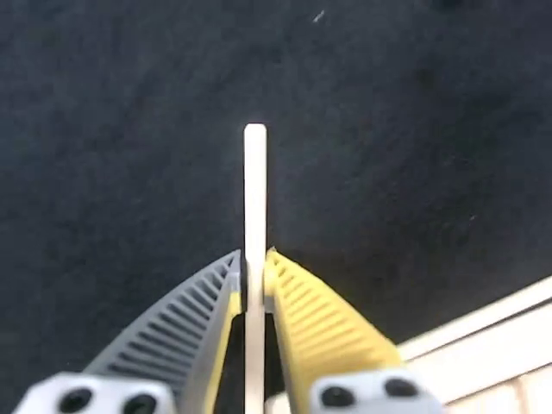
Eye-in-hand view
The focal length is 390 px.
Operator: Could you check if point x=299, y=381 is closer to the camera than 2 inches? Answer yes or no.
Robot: no
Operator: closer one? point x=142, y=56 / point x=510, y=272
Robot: point x=142, y=56
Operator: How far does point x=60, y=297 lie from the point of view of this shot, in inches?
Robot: 4.5 inches
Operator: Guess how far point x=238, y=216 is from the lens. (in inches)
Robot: 4.3 inches
